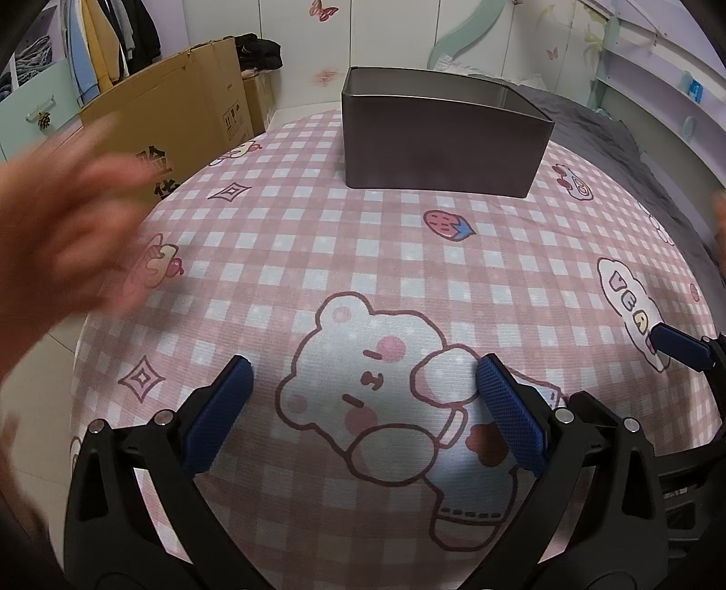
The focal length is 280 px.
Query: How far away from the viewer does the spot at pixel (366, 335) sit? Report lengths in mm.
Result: Its depth is about 121 mm.
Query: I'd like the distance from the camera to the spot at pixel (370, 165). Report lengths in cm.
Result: Its depth is about 17.2 cm.
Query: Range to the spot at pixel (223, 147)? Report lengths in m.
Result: About 0.613 m from the camera.
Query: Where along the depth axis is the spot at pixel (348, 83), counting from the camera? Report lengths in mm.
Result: Somewhere near 162 mm.
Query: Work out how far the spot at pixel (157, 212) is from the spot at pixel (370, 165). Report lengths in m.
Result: approx 0.172 m
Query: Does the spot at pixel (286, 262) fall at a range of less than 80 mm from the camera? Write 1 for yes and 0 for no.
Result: 0
